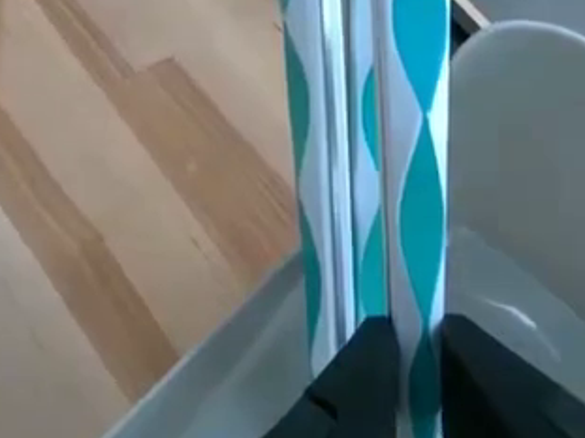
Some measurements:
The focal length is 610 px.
**Question:** What is the distance between the camera and the spot at pixel <93, 245>, in centimetres? Leave out the unit.
**Answer:** 18.8

**Question:** Check whether the distance from the camera to the teal-and-white patterned utensil handle @ <409, 108> is below 4.7 cm.
**Answer:** Nope.

**Question:** Is the spot at pixel <17, 406> nearer to the point the photo was taken from than the similar handle @ <309, 125>?
**Answer:** Nope.

**Question:** From this vantage point, how far off is the spot at pixel <540, 311>, in centimetres? Leave out the unit.
**Answer:** 18.0

**Question:** Please compute the straight-line distance between the teal-and-white patterned utensil handle @ <409, 108> and the similar handle @ <309, 125>. (Unit: centimetres) Leave out the unit.
**Answer:** 3.5

**Question:** What's the depth to the spot at pixel <149, 145>, in centimetres? Leave out the unit.
**Answer:** 20.4

